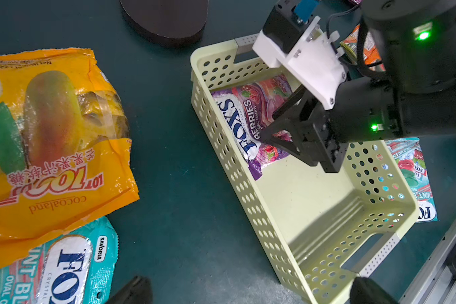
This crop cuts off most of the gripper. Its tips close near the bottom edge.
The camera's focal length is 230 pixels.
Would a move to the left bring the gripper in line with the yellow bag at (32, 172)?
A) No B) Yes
B
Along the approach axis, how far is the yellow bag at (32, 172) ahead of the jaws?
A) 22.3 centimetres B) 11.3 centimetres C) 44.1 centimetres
B
